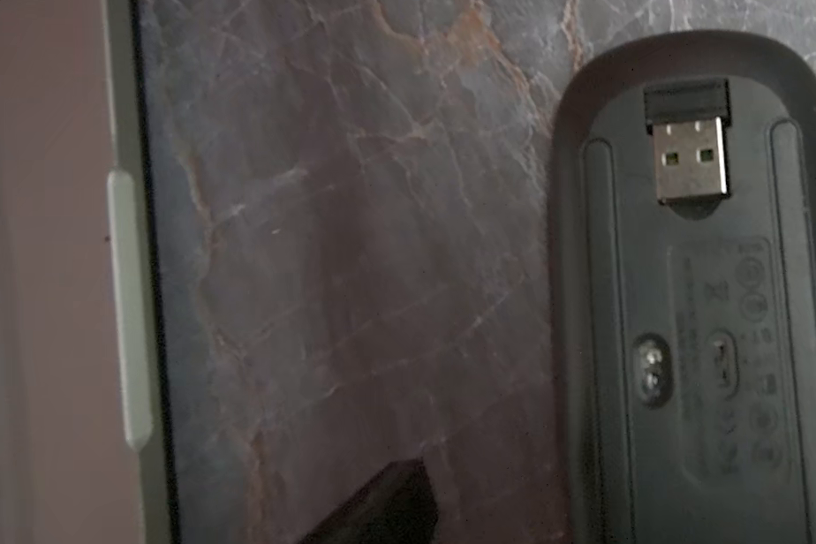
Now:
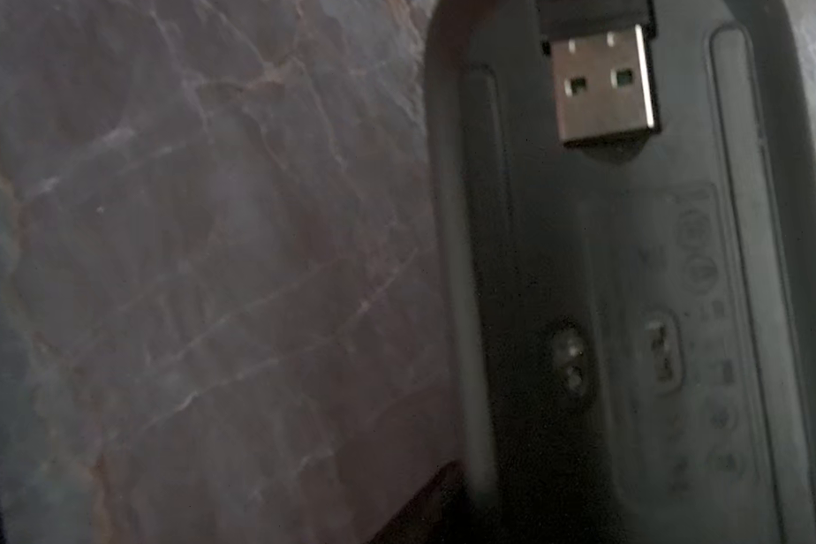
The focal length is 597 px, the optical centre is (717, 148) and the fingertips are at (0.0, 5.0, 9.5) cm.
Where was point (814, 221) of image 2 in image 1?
out of view
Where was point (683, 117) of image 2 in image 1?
[747, 186]
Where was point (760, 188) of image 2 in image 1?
[803, 244]
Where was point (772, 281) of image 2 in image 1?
[809, 315]
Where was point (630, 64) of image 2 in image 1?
[711, 145]
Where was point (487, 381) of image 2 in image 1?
[589, 379]
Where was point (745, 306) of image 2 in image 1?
[787, 334]
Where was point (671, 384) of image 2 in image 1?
[728, 390]
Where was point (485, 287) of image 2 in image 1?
[595, 306]
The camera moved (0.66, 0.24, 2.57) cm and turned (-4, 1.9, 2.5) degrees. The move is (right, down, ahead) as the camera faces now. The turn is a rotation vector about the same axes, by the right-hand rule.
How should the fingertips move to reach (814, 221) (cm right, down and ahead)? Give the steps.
Same point in image 1: out of view, so can't triangulate
Depth by eye ≈ 8.1 cm
Right of the camera = (x − centre x) × depth ÷ focal length = (814 − 717) × 8.1 ÷ 597 = 1.3 cm
Down from the camera = (y − centre y) × depth ÷ focal length = (221 − 148) × 8.1 ÷ 597 = 1.0 cm
Offset = (right, down, depth) − fingertips = (1.3, 1.0, 8.1) − (0.0, 5.0, 9.5) = (1.3, -4.0, -1.4) cm
Is that point where the fingertips would close? no
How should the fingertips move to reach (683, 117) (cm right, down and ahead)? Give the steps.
Same point in image 1: (747, 186)
Lens distortion: small
Corrected for the turn = (747, 186) rotated by (4, -1.9, -2.5) degrees = (728, 143)
Disparity in x = 728 − 683 = 45 px
Pixels from centre = 728 − 717 = 11 px
Depth = (focal length × move right − pixels from centre × move ahead) ÷ disparity = (597 × 0.66 − 11 × 2.57) ÷ 45 = (394.02 − 28.27) ÷ 45 = 365.75 ÷ 45 = 8.1 cm
Right of the camera = (x − centre x) × depth ÷ focal length = (683 − 717) × 8.1 ÷ 597 = -0.5 cm
Down from the camera = (y − centre y) × depth ÷ focal length = (117 − 148) × 8.1 ÷ 597 = -0.4 cm
Offset = (right, down, depth) − fingertips = (-0.5, -0.4, 8.1) − (0.0, 5.0, 9.5) = (-0.5, -5.4, -1.4) cm
Is that point where the fingertips would close? no
